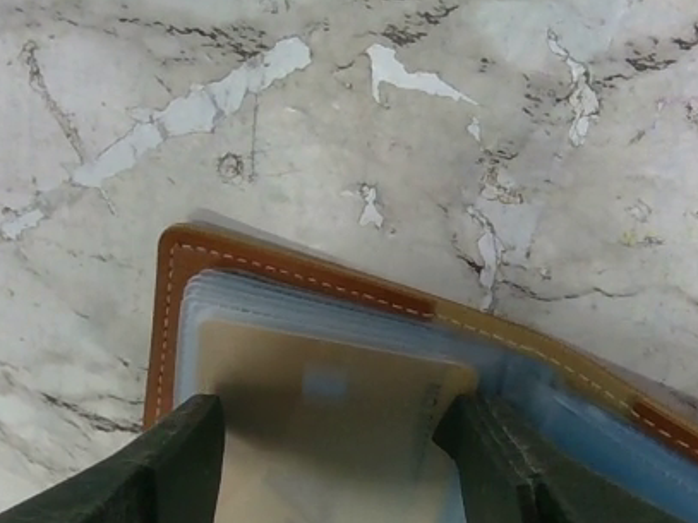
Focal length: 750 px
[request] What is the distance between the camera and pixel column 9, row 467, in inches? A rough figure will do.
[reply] 8 inches.
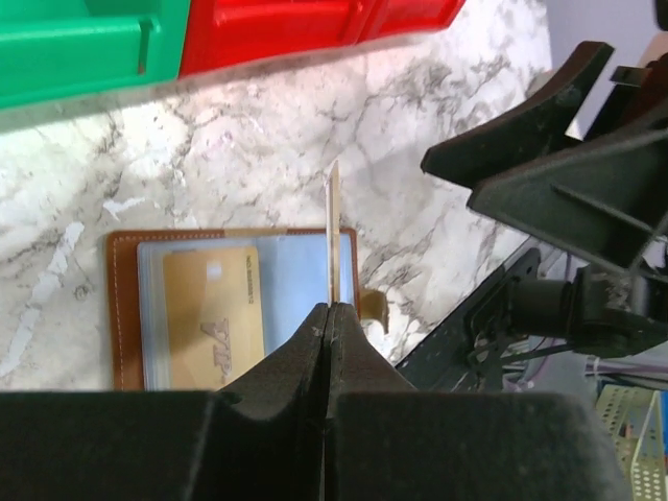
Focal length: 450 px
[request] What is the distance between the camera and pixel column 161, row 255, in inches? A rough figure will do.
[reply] 8 inches.
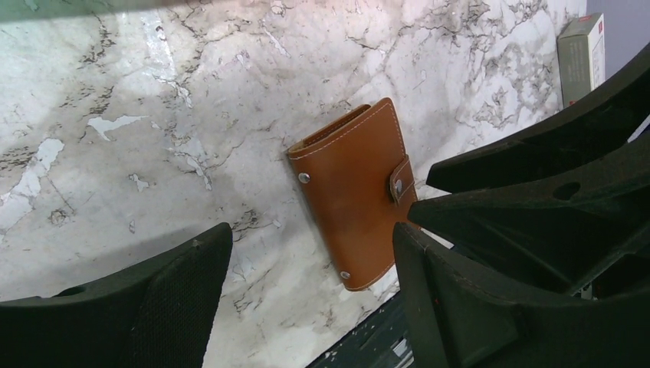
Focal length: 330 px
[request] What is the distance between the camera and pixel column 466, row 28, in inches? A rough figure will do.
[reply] 11 inches.
